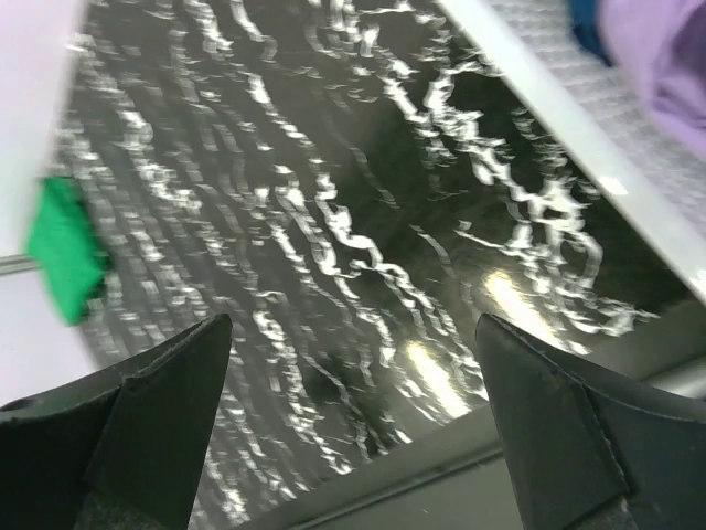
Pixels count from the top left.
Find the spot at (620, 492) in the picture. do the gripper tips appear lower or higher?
The gripper tips are higher in the picture.
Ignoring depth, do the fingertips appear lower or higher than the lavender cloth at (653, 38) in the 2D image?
In the 2D image, the fingertips appear lower than the lavender cloth at (653, 38).
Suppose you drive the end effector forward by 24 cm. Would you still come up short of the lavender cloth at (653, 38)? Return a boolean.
false
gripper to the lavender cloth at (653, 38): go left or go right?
Right, judging by the image.
